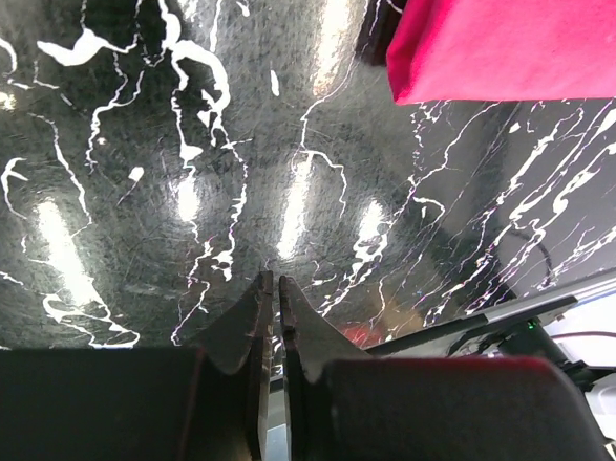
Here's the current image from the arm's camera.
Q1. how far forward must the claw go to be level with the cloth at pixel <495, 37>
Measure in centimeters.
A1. Around 5.9 centimeters

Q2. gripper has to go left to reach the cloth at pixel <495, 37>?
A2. No

